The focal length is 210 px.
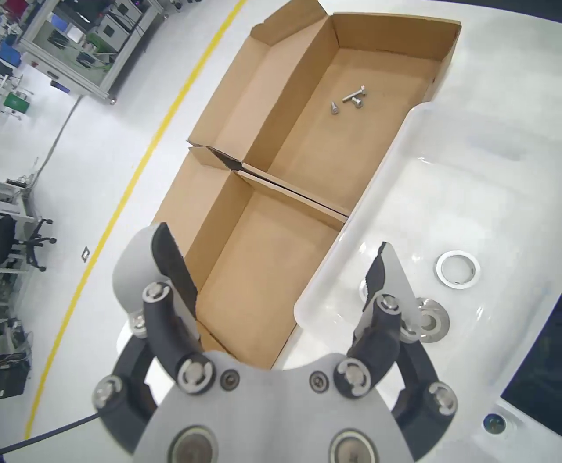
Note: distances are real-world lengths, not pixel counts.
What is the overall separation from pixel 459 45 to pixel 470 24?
5.0 cm

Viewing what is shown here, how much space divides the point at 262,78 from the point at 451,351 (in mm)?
590

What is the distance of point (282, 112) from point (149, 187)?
1.70 metres

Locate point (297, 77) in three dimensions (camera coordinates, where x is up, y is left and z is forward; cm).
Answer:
(28.1, -4.2, 36.6)

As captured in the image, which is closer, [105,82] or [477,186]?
[477,186]

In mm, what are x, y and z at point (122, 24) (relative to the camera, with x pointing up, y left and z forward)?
(2225, 1602, 1985)

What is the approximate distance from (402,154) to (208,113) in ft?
1.49

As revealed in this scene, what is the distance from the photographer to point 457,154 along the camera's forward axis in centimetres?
27.2

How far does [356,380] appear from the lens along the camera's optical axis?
0.184ft

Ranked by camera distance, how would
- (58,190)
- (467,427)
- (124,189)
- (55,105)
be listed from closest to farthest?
1. (467,427)
2. (124,189)
3. (58,190)
4. (55,105)

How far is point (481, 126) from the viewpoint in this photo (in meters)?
0.21

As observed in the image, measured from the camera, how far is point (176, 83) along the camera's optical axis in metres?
1.85

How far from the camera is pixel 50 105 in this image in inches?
118.27

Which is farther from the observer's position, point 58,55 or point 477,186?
point 58,55

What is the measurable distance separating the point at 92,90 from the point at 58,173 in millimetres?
1228

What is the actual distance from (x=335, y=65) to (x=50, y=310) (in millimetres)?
3148

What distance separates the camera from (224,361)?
2.46 inches

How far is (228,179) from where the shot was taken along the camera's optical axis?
379mm

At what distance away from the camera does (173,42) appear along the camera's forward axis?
2.02 metres

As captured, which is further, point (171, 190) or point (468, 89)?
point (171, 190)

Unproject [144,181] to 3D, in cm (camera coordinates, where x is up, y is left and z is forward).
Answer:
(45.5, 110.9, 176.0)

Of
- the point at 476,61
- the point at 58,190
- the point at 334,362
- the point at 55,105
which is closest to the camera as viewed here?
the point at 334,362

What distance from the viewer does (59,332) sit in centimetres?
187.6
